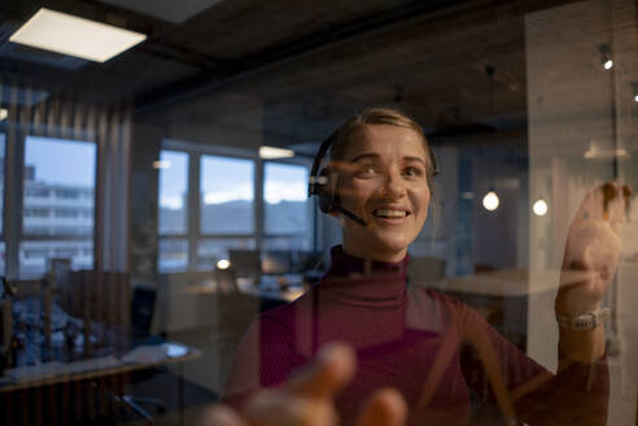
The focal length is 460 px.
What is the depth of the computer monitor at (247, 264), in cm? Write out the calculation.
Edges: (229, 264), (261, 264)
Actual span ≈ 25.6 cm
Apparent span = 261 - 229 = 32 px
Distance = focal length · actual span / apparent span = 460 · 25.6 / 32 = 368.0 cm
